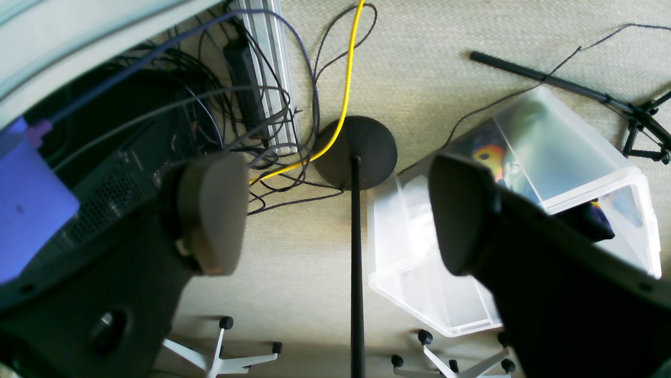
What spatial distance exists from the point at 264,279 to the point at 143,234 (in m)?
1.301

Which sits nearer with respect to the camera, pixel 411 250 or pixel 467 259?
pixel 467 259

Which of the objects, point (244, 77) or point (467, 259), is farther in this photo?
point (244, 77)

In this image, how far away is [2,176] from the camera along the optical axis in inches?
4.33

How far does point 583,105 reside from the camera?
0.664 m

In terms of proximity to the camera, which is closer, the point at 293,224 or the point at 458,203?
the point at 458,203

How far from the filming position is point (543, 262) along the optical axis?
0.062m

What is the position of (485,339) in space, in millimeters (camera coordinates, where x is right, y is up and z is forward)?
(706, -714, 1358)

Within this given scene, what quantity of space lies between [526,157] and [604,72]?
0.982 ft

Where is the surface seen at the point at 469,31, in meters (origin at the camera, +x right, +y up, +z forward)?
(0.268, 0.318, 0.574)

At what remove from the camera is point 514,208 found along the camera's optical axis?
7.2 centimetres

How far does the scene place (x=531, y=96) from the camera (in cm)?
62.1

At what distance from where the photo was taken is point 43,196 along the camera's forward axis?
0.124 m

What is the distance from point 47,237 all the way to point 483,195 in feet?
0.582

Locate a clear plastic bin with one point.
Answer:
(559, 168)

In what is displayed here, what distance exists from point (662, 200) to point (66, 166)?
4.773 feet

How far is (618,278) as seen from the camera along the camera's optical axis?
0.166 ft

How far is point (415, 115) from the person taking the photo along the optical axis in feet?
2.311
